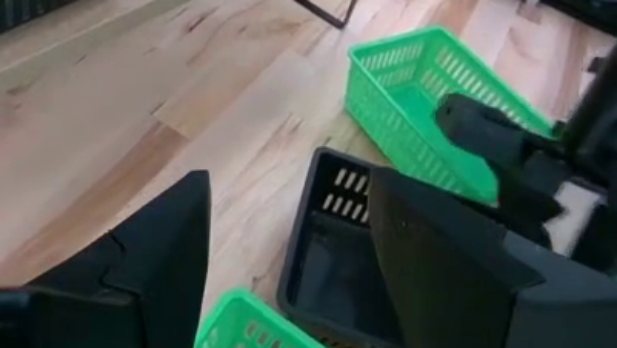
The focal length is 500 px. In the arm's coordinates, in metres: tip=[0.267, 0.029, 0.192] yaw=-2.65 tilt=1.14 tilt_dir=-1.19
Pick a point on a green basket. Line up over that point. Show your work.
Green basket: pixel (417, 66)
Going straight down, the gripper lands: below the image
Offset right in the image: about 0.194 m
Offset up in the image: about 0.281 m
Image right, in the arm's axes = (cos(yaw), sin(yaw)) = (cos(-2.65), sin(-2.65)) = (-0.882, -0.472)
Image up, in the arm's axes = (-sin(yaw), cos(yaw)) = (0.472, -0.882)
Move = offset right * image right + offset up * image up = 0.194 * (-0.882, -0.472) + 0.281 * (0.472, -0.882) = (-0.038, -0.339) m
Target = tip + move = (0.267, 0.029) + (-0.038, -0.339) = (0.229, -0.310) m
Distance to move = sqrt((-0.038)^2 + (-0.339)^2) = 0.341 m
Lined up to begin with (within 0.02 m)? 0.341 >= 0.02, so no
